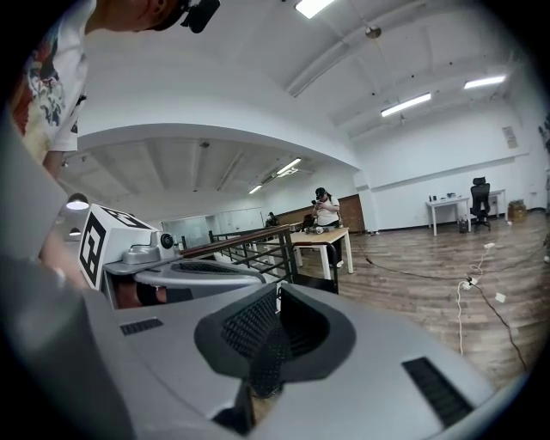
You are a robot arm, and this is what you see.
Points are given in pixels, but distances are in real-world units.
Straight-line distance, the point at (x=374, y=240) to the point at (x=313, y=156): 2839 millimetres.
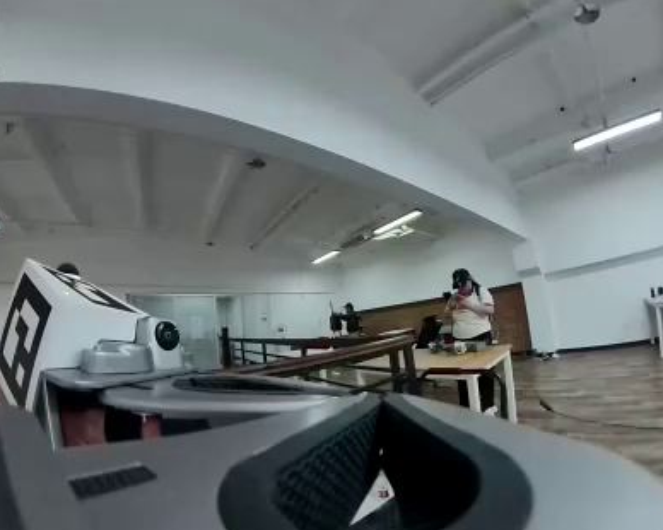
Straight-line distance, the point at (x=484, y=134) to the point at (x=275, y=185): 3417 millimetres.
